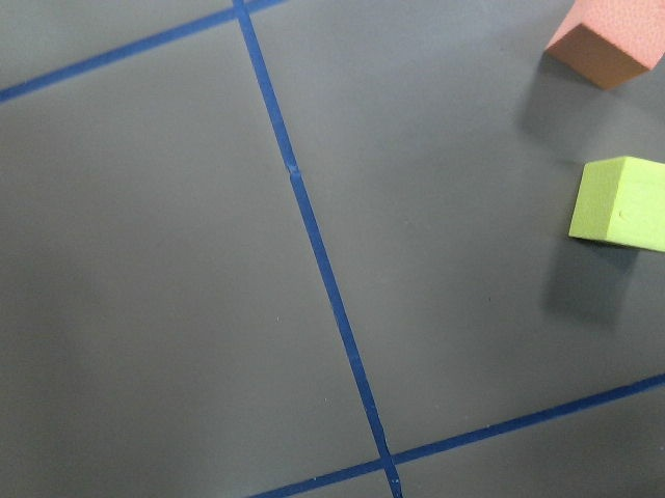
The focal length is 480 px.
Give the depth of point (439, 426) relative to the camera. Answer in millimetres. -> 412 millimetres.
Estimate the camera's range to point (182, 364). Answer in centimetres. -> 41.4 centimetres.
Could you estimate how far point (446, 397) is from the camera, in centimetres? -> 41.0 centimetres.
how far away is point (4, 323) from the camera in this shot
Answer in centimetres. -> 41.5 centimetres.
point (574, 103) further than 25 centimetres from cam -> Yes.
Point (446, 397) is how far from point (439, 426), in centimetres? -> 2.6 centimetres.
